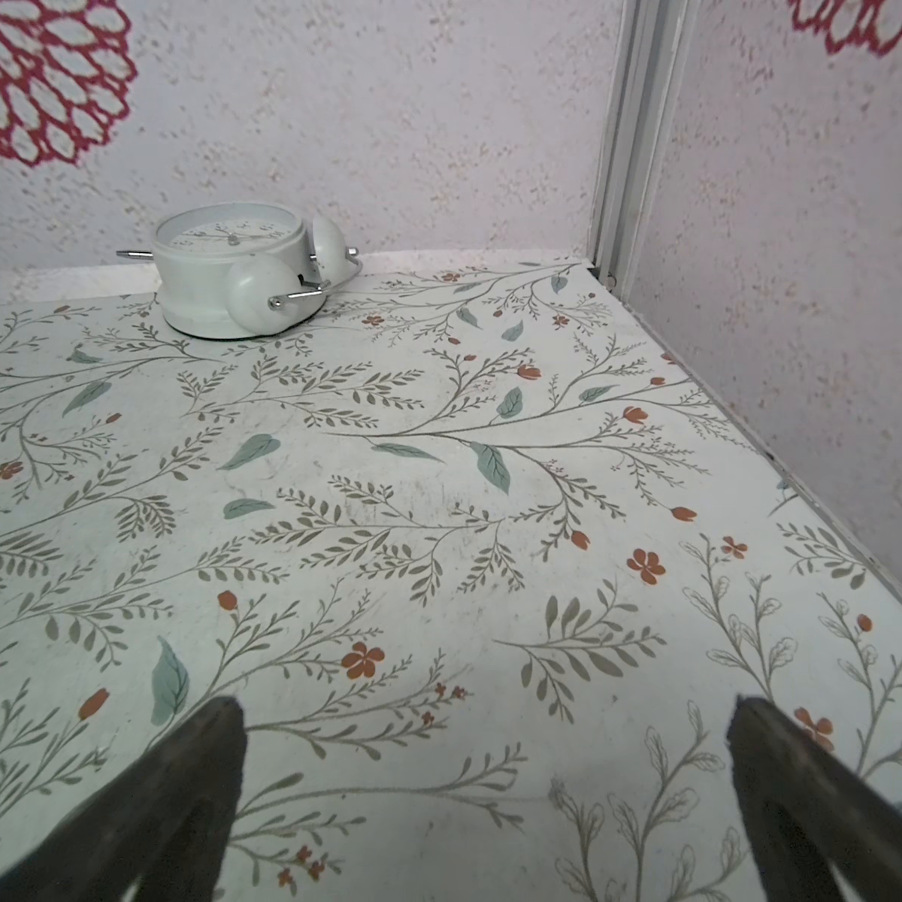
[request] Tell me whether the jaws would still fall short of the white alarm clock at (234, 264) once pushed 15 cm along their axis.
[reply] Yes.
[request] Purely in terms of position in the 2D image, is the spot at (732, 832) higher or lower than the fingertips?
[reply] Lower.
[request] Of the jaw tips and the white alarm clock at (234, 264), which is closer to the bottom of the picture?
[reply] The jaw tips.
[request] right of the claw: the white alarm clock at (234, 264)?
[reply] No.
